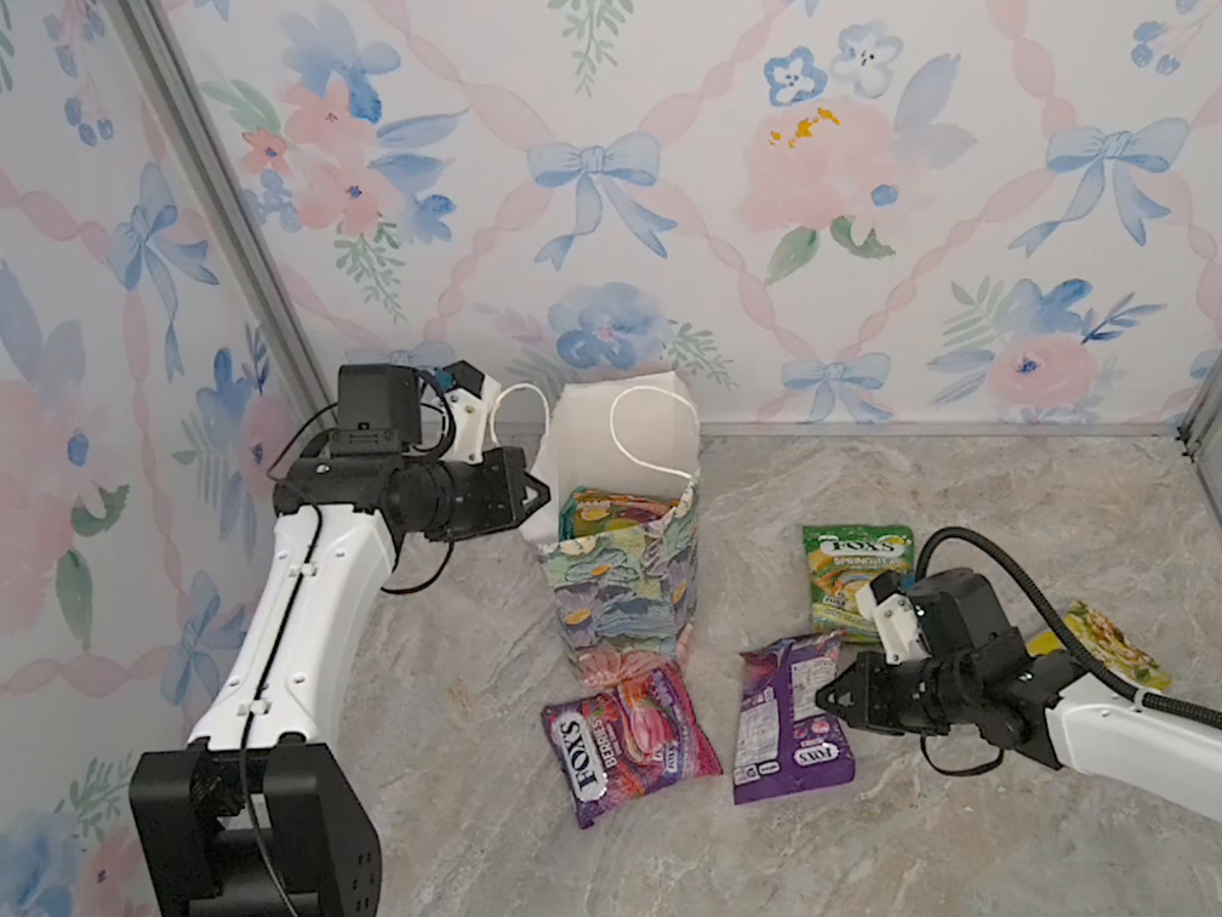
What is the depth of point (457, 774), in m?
0.92
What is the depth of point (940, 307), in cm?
112.6
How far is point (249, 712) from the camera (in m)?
0.46
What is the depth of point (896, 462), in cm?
120.6
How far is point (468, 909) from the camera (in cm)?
84.1
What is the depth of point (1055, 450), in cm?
121.7
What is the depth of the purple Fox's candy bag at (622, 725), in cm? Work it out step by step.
Physical size ≈ 14.2 cm
Endpoints: (556, 750), (688, 700)
Size in pixels = √((688 - 556)² + (750 - 700)²) = 141 px
Focal length ≈ 910 px
Depth = focal length × physical size / size in pixels = 910 × 14.2 / 141 = 91.6 cm
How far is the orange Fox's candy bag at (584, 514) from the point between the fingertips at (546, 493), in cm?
13.4
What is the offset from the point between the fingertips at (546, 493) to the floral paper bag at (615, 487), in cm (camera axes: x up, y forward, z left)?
1.2, 15.6, -4.8
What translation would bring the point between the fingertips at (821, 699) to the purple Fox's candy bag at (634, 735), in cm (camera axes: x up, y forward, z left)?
-4.2, 2.8, 18.5
